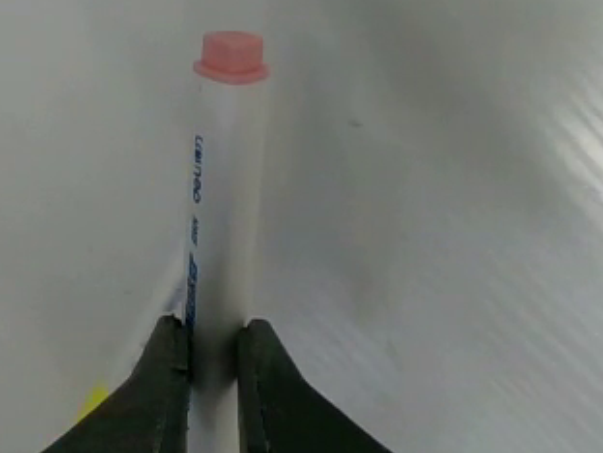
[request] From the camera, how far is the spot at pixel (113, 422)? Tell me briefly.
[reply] Close to 9.2 cm.
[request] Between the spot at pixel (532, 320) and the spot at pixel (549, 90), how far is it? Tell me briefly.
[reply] About 6.7 cm apart.
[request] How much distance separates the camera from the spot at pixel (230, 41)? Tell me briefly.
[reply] Roughly 12.4 cm.
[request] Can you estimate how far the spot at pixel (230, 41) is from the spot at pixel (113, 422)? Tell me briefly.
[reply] About 6.5 cm, straight-line.
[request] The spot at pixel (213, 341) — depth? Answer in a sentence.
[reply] It's about 14.1 cm away.
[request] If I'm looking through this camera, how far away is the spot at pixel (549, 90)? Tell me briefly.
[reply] Roughly 21.9 cm from the viewpoint.
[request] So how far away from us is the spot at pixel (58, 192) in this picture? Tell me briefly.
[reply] Maybe 26.3 cm.
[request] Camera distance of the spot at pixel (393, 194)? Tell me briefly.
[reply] About 23.5 cm.
